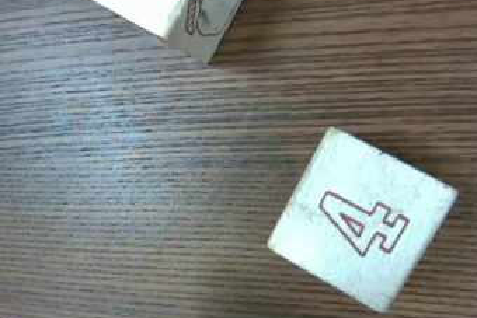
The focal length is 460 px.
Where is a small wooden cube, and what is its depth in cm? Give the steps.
Pixel: (366, 209)
Opposite edges: (297, 184), (422, 254)
Apparent size = sqrt((422 - 297)**2 + (254 - 184)**2) = 143 px
Physical size ~ 2.9 cm
Distance from the camera = focal length * physical size / apparent size = 460 * 2.9 / 143 = 9.3 cm
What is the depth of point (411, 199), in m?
0.093
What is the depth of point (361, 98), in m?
0.124
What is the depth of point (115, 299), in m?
0.147
